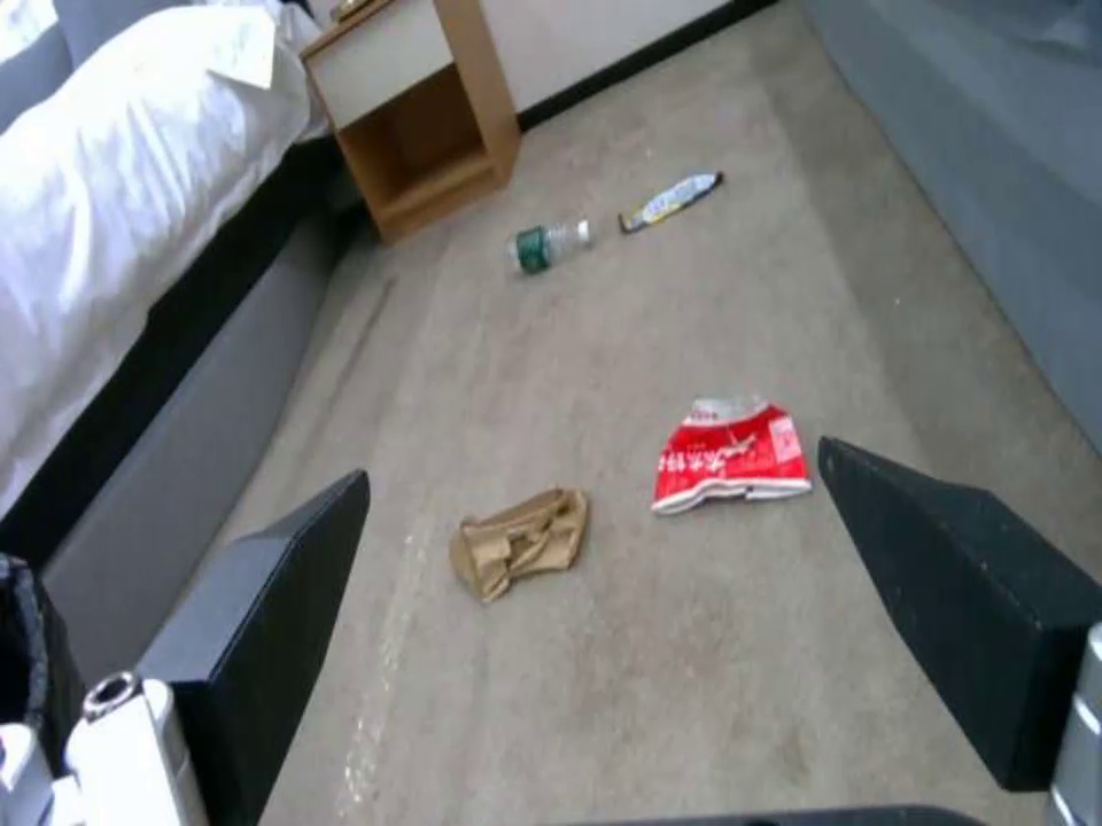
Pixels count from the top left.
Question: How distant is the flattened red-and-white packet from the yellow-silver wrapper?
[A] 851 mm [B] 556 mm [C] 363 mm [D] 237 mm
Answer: B

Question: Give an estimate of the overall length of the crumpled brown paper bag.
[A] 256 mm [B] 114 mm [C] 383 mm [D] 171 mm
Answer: D

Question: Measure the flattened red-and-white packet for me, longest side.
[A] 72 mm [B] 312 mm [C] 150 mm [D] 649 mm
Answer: C

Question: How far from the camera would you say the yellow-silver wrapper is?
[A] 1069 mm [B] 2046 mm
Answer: A

